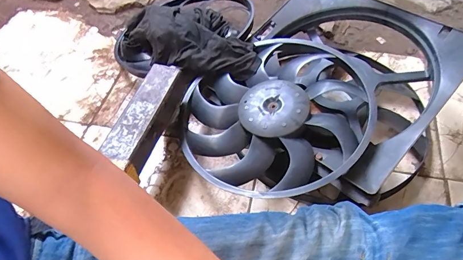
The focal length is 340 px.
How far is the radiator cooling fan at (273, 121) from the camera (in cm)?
71.7
